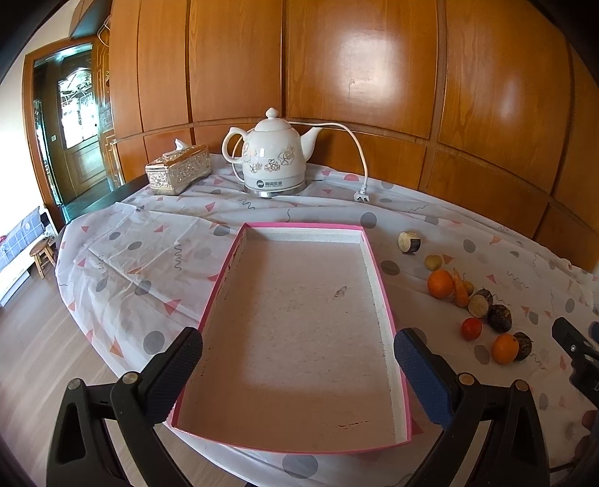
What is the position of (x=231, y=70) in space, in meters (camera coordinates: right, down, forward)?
(-0.195, -0.559, 0.481)

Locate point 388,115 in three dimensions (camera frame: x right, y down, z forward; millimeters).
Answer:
(207, -335, 423)

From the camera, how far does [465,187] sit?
0.431 m

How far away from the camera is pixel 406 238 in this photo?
339 mm

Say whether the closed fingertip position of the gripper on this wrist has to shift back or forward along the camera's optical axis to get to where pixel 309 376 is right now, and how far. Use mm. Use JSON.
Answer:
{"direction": "forward", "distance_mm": 65}

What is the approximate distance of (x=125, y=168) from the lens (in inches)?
39.30

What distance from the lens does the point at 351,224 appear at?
402 millimetres

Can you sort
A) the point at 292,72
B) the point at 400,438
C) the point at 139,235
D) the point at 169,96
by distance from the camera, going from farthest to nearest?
the point at 169,96, the point at 292,72, the point at 139,235, the point at 400,438

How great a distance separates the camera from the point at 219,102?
56.7 cm

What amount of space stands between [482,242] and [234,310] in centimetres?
47.5

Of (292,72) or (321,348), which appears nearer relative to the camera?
(321,348)

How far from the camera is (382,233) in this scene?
1.265ft

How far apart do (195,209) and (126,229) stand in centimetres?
17.8

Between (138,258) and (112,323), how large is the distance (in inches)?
5.39

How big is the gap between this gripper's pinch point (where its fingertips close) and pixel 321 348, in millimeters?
105

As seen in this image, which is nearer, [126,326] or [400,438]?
[400,438]

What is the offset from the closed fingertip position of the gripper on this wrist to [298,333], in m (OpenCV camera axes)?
(0.001, 0.041, 0.102)

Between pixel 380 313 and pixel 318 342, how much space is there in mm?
77

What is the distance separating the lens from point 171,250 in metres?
0.350

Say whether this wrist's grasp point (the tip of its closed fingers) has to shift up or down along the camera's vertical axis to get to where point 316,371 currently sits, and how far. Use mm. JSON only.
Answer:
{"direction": "down", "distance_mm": 69}

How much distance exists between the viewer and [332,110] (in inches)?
18.62

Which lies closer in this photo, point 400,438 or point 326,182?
point 400,438

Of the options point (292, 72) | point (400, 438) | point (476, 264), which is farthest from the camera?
point (292, 72)

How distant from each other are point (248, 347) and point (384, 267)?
216mm

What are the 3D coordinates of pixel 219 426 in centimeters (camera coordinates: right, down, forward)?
(-6.7, 14.2, 15.3)

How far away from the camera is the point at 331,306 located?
0.856ft

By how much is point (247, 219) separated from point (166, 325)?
241 mm
